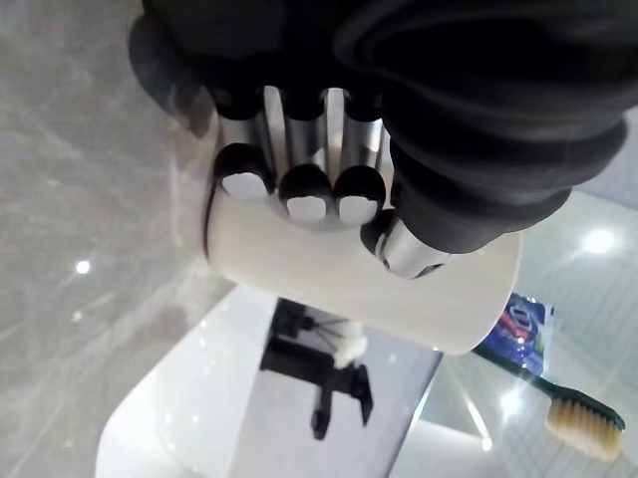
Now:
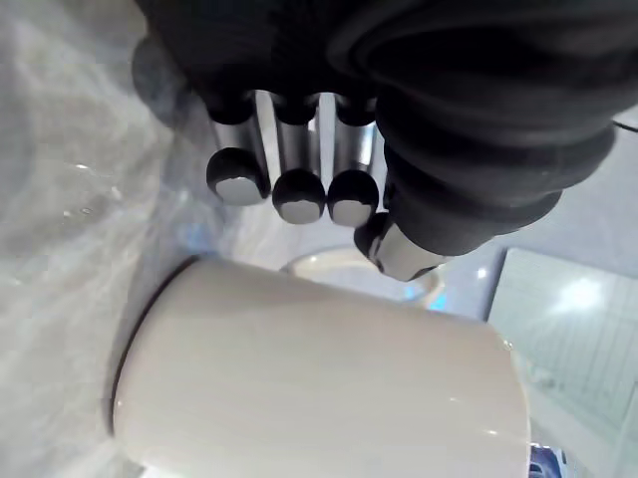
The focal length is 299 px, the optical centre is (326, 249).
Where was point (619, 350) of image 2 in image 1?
[628, 299]
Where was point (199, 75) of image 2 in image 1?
on the gripper
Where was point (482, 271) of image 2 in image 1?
hidden
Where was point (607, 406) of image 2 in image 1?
[606, 348]
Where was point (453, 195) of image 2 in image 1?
on the gripper
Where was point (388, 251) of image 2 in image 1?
on the gripper
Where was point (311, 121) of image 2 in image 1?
on the gripper
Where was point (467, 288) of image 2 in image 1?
hidden
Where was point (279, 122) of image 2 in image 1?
on the gripper
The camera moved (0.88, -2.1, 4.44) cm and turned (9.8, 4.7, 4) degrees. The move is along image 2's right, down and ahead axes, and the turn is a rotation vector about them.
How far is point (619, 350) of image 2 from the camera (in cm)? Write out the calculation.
Same point in image 1: (628, 299)
Lens distortion: small
With the camera's turn undone = (628, 299) rotated by (-9.8, -4.7, -4) degrees = (596, 328)
Parallax in x = 596 - 619 = -23 px
Pixels from centre = 596 - 326 = 270 px
Depth = (focal length * move right - pixels from centre * move ahead) / parallax = (299 * 0.88 - 270 * 4.44) / (-23) = (263.12 - 1198.8) / (-23) = -935.68 / (-23) = 40.7 cm
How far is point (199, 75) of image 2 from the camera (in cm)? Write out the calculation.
Same point in image 1: it moves with the camera, so can't triangulate
Estimated depth: about 7.6 cm
